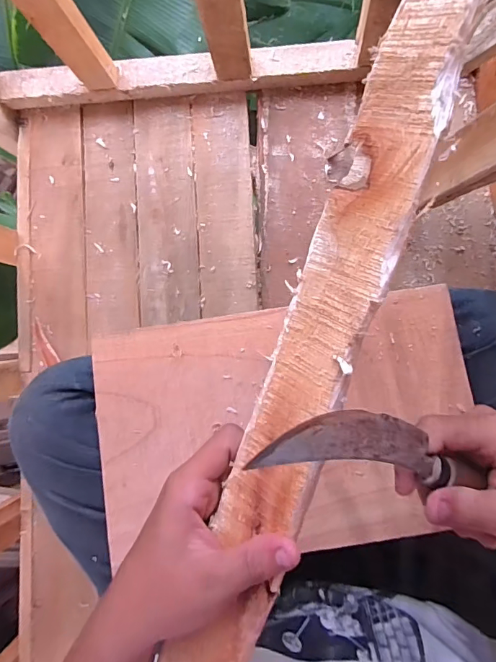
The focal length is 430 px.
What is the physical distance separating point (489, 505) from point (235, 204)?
505 millimetres

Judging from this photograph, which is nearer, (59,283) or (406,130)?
(406,130)

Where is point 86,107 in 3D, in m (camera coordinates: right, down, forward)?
(-0.259, -0.360, 0.647)

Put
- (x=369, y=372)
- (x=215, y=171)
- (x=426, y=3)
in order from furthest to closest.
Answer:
1. (x=215, y=171)
2. (x=369, y=372)
3. (x=426, y=3)

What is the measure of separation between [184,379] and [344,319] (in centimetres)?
20.7

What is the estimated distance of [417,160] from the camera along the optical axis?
211 mm

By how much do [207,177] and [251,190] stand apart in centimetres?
7.3

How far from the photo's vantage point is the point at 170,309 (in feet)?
2.141

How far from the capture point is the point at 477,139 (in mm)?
385

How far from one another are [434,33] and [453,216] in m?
0.432

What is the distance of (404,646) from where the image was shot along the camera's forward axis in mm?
384

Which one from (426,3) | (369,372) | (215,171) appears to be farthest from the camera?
(215,171)

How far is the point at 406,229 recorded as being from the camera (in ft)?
0.709

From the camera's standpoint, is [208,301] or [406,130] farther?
[208,301]

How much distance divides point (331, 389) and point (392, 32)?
0.664ft

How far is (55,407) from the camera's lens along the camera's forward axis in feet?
1.374

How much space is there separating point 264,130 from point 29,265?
422mm

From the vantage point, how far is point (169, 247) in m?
0.643

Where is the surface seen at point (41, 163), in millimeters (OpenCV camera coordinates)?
(-330, -270, 658)

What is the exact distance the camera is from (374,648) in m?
0.382

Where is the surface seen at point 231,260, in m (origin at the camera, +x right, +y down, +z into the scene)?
(-0.024, -0.110, 0.639)

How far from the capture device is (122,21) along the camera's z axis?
3.742 feet

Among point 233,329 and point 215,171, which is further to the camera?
point 215,171
